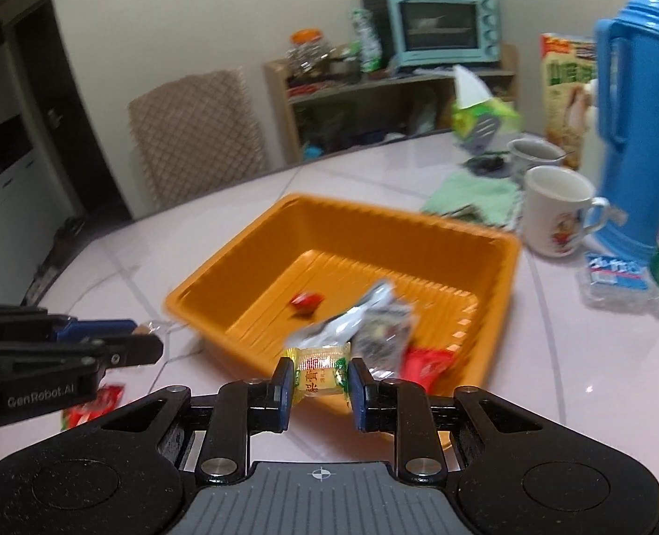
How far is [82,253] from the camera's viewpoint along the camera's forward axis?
0.569 metres

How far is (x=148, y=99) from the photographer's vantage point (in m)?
0.966

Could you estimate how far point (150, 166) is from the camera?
107.5 cm

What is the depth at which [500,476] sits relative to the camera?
4.9 cm

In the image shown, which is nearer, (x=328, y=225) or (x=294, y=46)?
(x=328, y=225)

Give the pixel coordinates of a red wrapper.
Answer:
(94,406)

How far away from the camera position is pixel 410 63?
1026mm

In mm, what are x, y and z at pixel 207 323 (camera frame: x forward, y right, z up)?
(269, -99, -45)

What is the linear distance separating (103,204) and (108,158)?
1832mm

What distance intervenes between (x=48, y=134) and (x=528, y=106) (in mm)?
3403

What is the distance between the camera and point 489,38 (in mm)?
1003

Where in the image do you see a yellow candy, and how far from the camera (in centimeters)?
(321,372), 13.6 centimeters

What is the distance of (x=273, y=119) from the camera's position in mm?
1338

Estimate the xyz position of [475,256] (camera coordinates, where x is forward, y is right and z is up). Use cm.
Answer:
(31.2, 13.9, 1.1)

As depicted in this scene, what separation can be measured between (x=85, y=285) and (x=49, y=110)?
2.866 metres

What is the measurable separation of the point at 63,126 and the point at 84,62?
182.6cm

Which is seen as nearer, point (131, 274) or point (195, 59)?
point (131, 274)

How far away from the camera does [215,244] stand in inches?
19.19

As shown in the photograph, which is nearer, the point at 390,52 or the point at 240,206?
the point at 240,206
